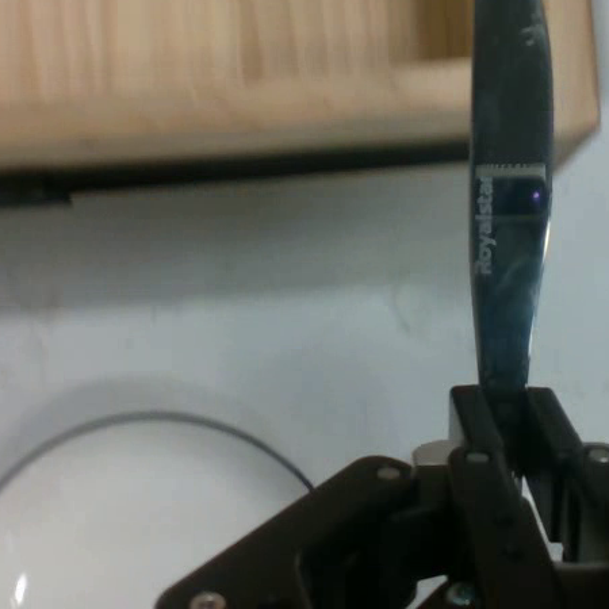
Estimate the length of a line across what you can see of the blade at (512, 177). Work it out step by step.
Actual size ≈ 1.6 cm
Opposite edges: (471, 176), (549, 178)
Apparent size = √((549 − 471)² + (178 − 176)²) = 78 px
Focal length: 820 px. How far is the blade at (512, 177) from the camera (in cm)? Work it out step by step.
Depth = focal length × actual size ÷ apparent size = 820 × 1.6 ÷ 78 = 16.8 cm
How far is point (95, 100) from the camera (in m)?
0.27
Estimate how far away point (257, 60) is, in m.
0.38
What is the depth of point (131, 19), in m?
0.38
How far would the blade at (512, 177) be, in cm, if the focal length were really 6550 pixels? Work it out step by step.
Depth = focal length × actual size ÷ apparent size = 6550 × 1.6 ÷ 78 = 134.4 cm
